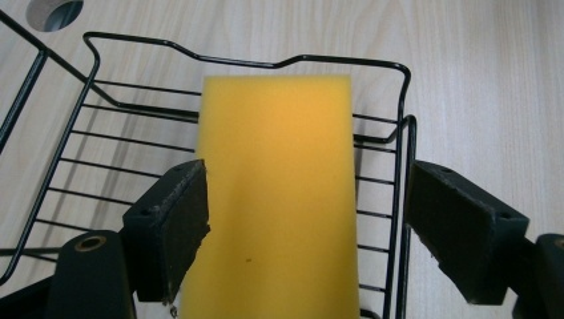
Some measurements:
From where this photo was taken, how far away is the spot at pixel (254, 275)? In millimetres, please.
113 mm or so.
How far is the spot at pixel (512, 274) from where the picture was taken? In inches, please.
About 2.6 in.
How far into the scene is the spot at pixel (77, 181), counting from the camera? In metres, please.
Its depth is about 0.192 m.
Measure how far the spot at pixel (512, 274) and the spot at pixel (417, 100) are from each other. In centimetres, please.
About 15.4 cm.
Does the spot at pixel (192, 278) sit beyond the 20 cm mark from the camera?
no
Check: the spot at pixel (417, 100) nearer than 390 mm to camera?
yes
